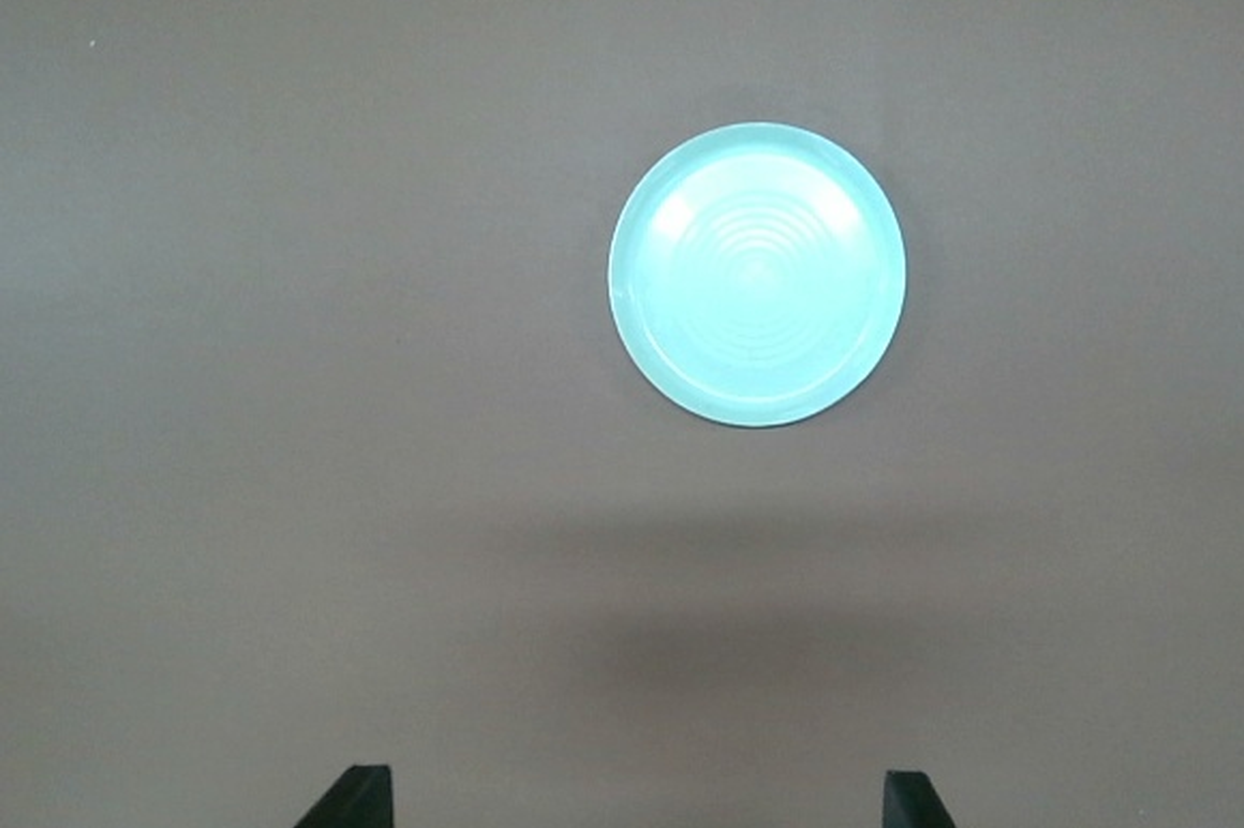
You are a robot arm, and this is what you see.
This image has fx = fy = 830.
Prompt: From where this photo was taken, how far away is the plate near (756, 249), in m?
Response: 0.524

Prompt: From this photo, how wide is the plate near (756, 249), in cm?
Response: 18.5

